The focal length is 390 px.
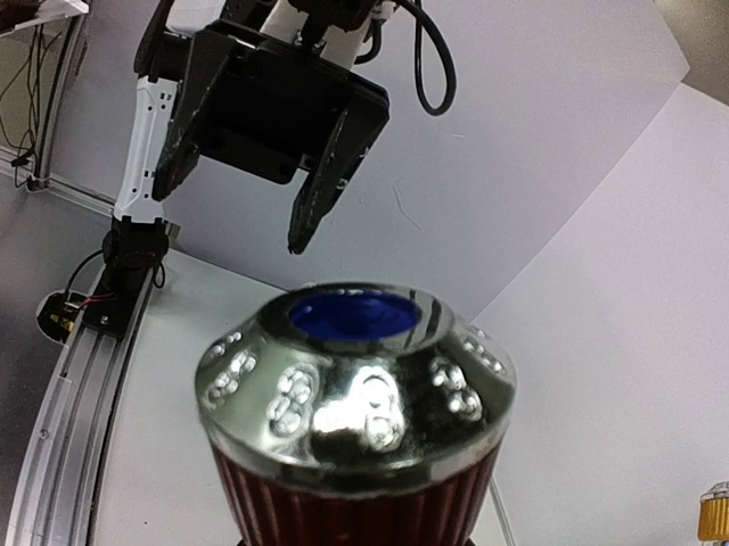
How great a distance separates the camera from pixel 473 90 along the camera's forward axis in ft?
2.073

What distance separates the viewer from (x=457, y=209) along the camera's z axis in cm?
79.4

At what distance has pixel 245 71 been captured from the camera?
0.509 ft

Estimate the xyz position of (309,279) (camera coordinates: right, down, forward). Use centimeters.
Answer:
(-10.1, 1.1, 84.5)

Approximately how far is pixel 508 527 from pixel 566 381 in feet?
1.076

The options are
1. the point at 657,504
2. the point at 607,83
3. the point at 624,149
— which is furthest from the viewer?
the point at 624,149

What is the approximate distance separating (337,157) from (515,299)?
880 mm

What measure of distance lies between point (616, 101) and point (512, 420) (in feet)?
2.427

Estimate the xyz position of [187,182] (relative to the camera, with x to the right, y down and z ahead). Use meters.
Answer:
(-0.306, -0.166, 0.655)

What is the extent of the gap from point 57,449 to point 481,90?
838 mm

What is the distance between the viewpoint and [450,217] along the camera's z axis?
80.4cm

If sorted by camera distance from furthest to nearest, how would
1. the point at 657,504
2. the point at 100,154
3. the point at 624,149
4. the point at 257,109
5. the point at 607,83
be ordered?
1. the point at 624,149
2. the point at 607,83
3. the point at 100,154
4. the point at 657,504
5. the point at 257,109

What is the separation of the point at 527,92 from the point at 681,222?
40.4cm

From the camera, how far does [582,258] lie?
0.788 metres

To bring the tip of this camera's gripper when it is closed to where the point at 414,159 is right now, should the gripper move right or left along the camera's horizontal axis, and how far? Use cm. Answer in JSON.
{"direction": "right", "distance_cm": 10.6}

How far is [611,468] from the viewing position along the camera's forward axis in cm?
55.0

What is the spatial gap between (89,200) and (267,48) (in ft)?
2.216

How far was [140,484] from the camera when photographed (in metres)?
0.377

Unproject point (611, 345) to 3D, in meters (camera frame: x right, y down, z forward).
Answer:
(0.503, 0.140, 0.655)

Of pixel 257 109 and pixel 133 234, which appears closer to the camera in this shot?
pixel 257 109

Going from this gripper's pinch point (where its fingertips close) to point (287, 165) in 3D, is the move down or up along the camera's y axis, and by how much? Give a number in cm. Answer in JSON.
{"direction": "up", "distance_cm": 10.8}

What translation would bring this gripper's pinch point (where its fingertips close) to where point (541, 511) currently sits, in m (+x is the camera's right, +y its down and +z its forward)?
(0.366, 0.421, 0.529)

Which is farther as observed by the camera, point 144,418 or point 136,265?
point 136,265

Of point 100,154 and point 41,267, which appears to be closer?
point 41,267

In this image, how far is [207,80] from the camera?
131 mm

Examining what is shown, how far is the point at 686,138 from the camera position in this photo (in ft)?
1.978

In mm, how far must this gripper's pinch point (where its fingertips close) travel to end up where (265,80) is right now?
159
